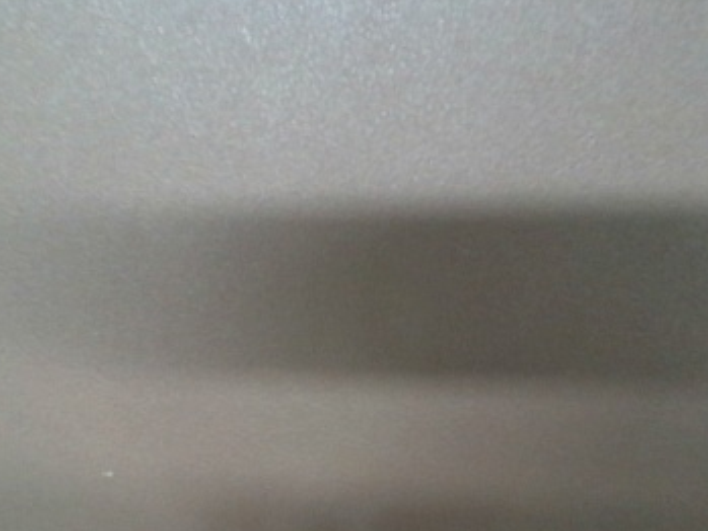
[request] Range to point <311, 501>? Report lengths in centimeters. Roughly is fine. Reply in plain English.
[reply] The z-distance from the camera to point <311, 501> is 15 centimeters.
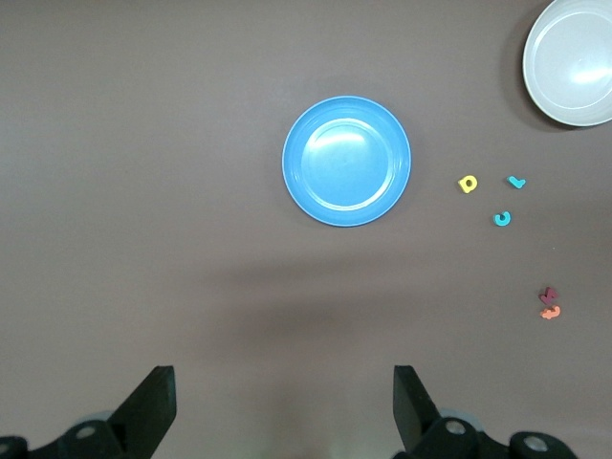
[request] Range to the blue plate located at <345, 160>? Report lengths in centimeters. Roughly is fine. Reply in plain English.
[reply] The z-distance from the camera to the blue plate located at <345, 160> is 58 centimeters.
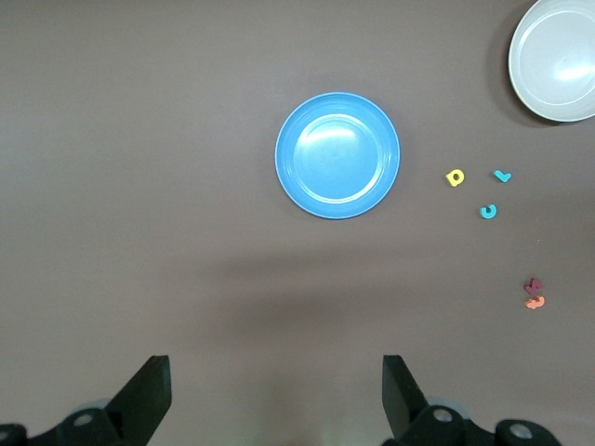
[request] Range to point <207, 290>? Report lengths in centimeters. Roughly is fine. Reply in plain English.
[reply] The z-distance from the camera to point <207, 290> is 62 centimeters.
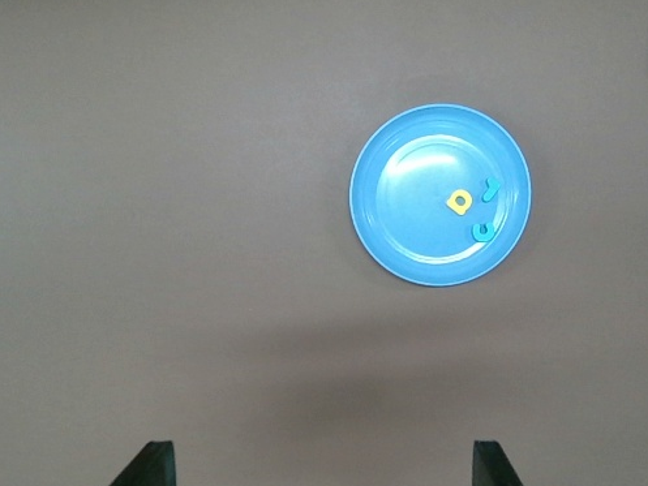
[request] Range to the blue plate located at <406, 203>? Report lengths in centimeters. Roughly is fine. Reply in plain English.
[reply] The z-distance from the camera to the blue plate located at <406, 203> is 56 centimeters.
